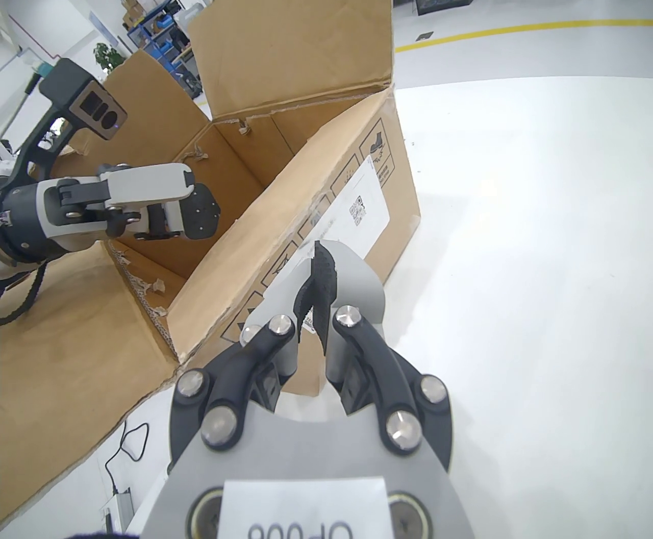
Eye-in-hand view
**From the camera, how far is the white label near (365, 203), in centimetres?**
20.0 centimetres

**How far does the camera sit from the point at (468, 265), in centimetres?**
24.2 centimetres

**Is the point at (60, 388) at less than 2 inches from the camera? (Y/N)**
N

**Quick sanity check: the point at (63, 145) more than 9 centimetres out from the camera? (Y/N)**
Y

